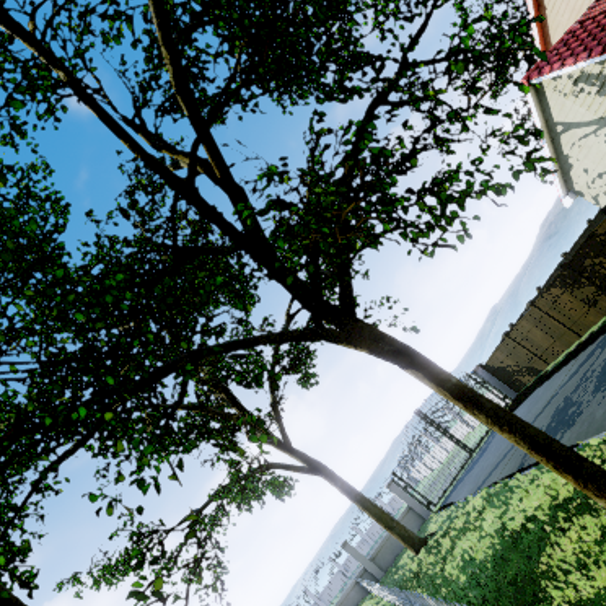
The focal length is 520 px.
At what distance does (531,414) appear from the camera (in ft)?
56.8

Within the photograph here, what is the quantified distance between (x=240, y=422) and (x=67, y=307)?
244 cm

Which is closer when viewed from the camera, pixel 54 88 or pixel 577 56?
pixel 54 88

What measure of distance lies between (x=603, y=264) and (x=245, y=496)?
13309 mm

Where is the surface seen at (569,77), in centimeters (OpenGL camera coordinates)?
(838, 690, -1665)

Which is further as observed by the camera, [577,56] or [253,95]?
[577,56]

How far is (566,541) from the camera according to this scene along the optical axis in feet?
20.1

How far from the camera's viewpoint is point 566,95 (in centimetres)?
1707

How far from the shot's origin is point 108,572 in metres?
18.2

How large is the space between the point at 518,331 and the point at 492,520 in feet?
38.1

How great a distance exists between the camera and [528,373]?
2310 centimetres

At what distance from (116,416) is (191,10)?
6.13 m

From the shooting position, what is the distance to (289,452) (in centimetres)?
1951

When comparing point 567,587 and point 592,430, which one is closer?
point 567,587

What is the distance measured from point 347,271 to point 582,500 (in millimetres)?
4962

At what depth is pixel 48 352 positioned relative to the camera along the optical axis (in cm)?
710

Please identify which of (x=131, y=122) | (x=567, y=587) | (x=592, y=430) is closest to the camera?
(x=567, y=587)

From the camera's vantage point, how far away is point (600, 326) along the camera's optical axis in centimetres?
1713

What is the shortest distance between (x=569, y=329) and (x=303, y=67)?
16535 millimetres

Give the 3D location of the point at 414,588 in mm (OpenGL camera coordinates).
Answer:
(3156, -8081, -13597)

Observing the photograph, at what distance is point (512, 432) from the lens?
20.0 ft

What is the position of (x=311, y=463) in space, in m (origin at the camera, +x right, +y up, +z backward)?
(0.39, -6.19, -19.19)

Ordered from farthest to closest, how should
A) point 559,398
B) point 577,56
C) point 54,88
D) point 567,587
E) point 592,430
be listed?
point 577,56 → point 559,398 → point 592,430 → point 54,88 → point 567,587
